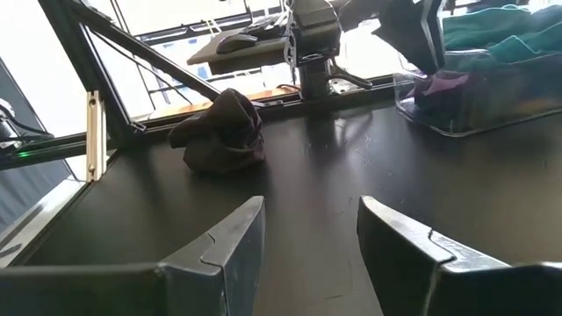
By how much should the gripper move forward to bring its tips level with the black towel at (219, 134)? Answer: ~25 cm
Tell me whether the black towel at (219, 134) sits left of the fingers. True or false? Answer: True
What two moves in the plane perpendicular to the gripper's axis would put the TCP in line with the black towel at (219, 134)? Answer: Left: 9 cm, down: 4 cm
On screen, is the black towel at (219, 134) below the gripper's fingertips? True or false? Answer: False
